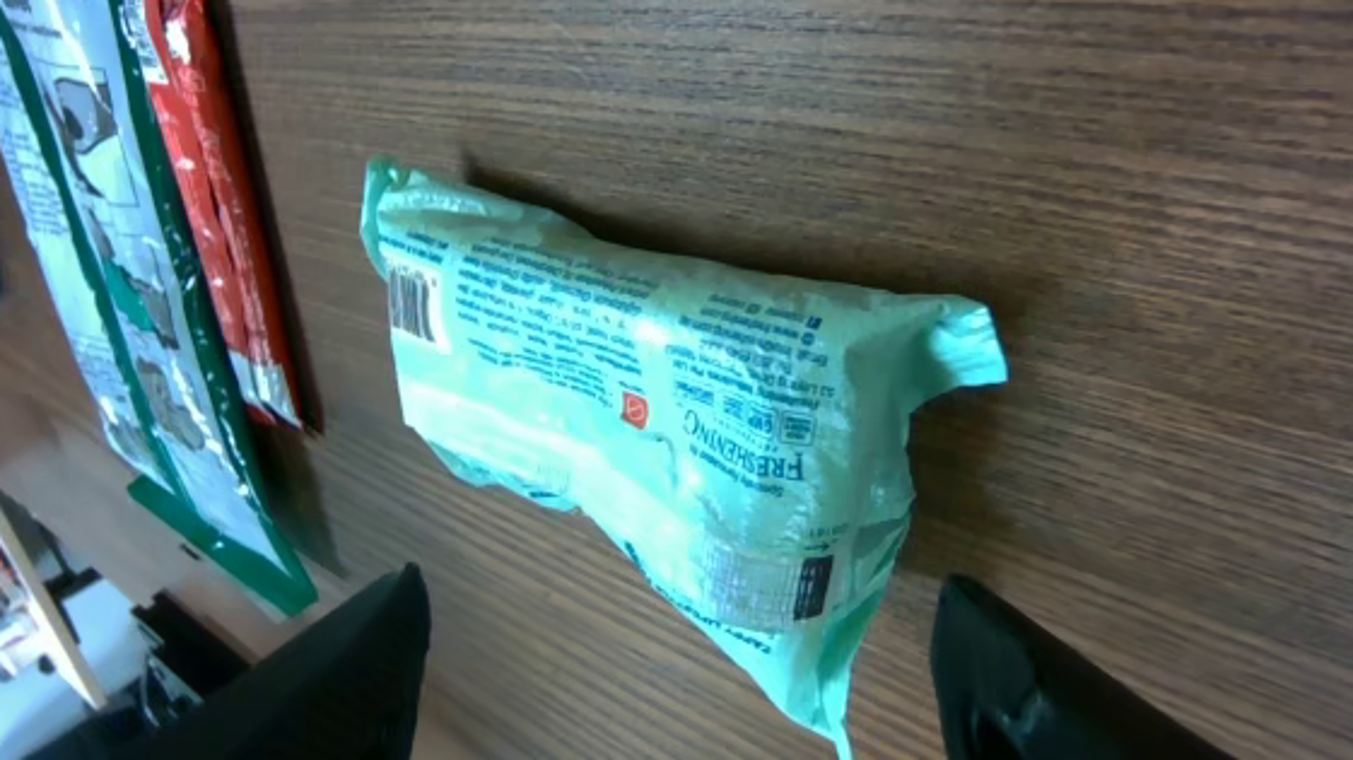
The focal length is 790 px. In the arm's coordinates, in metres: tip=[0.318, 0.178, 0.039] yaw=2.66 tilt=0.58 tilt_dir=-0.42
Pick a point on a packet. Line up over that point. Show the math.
Packet: at (678, 394)
Where the gripper would land: (745, 532)
Offset right in the image ≈ -0.014 m
Offset up in the image ≈ 0.015 m
Image right, in the arm's axes = (cos(yaw), sin(yaw)) = (cos(2.66), sin(2.66)) = (-0.886, 0.463)
Image up, in the arm's axes = (-sin(yaw), cos(yaw)) = (-0.463, -0.886)
Move = offset right × image right + offset up × image up = -0.014 × (-0.886, 0.463) + 0.015 × (-0.463, -0.886) = (0.005, -0.020) m
Goal = tip + move = (0.318, 0.178) + (0.005, -0.020) = (0.323, 0.158) m
Length of the move = √(0.005² + (-0.020)²) = 0.021 m
Lined up to begin with (within 0.02 m)? 0.021 ≥ 0.02, so no
